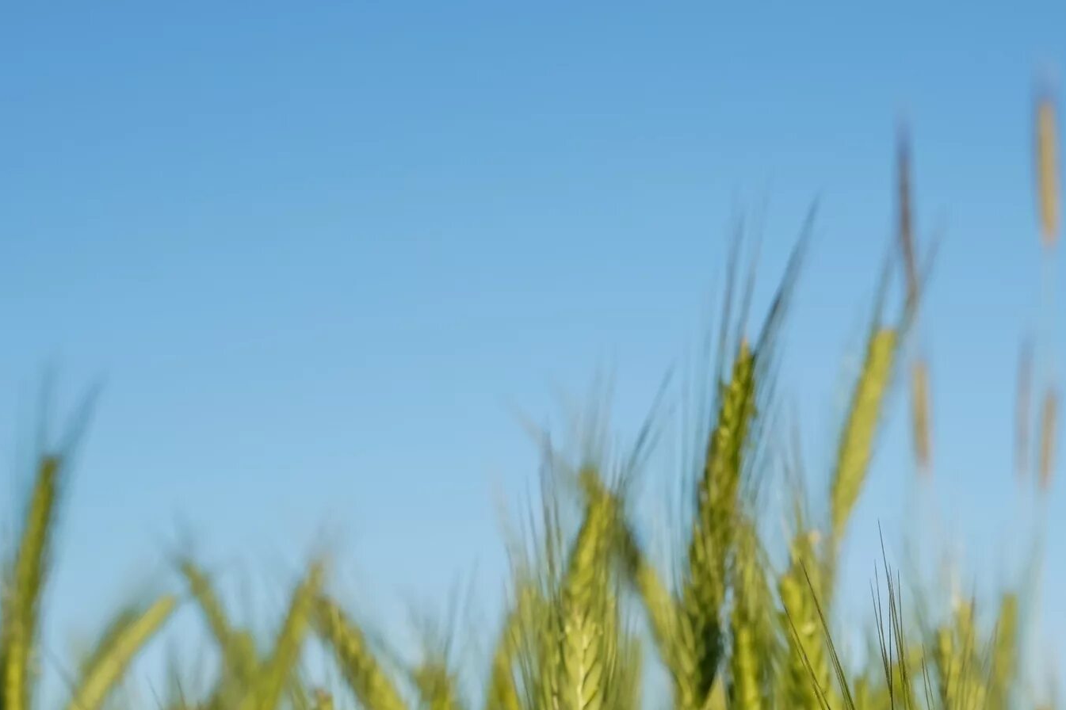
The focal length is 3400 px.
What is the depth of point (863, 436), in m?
0.969
